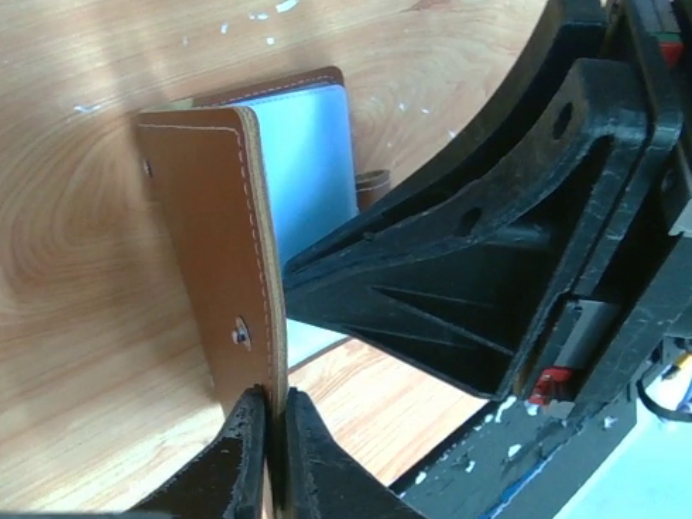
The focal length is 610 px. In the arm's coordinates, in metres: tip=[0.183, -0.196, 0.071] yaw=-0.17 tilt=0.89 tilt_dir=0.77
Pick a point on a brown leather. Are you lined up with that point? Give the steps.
Brown leather: at (373, 176)
Spot straight below the gripper: (159, 348)
Offset right in the picture ~ 0.093 m
Offset up in the picture ~ 0.057 m
Picture right, in the arm's axes = (cos(yaw), sin(yaw)) = (cos(-0.17), sin(-0.17)) = (0.986, -0.169)
Picture up, in the arm's axes = (-sin(yaw), cos(yaw)) = (0.169, 0.986)
Move = offset right * picture right + offset up * picture up = 0.093 * (0.986, -0.169) + 0.057 * (0.169, 0.986) = (0.101, 0.040) m
New position = tip + move = (0.183, -0.196) + (0.101, 0.040) = (0.284, -0.156) m
Distance to move = sqrt(0.101**2 + 0.040**2) = 0.109 m
Lined up (within 0.02 m)? 0.109 >= 0.02, so no
